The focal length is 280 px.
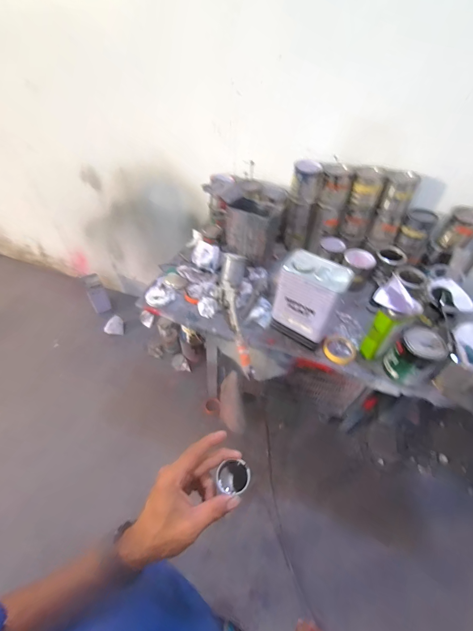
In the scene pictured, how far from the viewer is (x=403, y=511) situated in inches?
47.90

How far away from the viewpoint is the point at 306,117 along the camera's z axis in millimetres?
944

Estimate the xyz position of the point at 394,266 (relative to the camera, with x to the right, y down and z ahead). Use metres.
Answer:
(0.555, -0.173, 0.975)

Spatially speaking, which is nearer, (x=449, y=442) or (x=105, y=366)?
(x=449, y=442)

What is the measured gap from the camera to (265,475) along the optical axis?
1225mm

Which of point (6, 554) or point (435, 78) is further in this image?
point (6, 554)

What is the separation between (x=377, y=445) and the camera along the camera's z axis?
1344 millimetres

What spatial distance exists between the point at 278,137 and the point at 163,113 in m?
0.55

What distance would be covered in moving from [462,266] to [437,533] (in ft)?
3.71

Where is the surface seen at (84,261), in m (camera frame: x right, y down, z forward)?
(-1.097, -0.393, 2.013)

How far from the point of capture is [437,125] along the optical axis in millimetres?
844

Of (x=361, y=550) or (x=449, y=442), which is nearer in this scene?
(x=361, y=550)

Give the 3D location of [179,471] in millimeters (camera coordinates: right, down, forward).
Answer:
(-65, 178, 319)

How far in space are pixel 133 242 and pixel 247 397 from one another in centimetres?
114.4

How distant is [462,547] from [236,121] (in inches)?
75.23

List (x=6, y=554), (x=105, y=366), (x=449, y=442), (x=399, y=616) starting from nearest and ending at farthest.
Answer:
(x=399, y=616)
(x=6, y=554)
(x=449, y=442)
(x=105, y=366)

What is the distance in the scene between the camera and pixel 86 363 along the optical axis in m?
1.76

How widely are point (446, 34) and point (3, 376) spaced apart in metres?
2.34

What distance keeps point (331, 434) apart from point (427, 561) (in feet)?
1.86

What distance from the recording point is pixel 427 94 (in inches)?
31.85

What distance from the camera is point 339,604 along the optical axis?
43.11 inches

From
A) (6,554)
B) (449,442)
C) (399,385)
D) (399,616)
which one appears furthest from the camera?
(449,442)

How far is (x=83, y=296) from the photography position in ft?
6.06
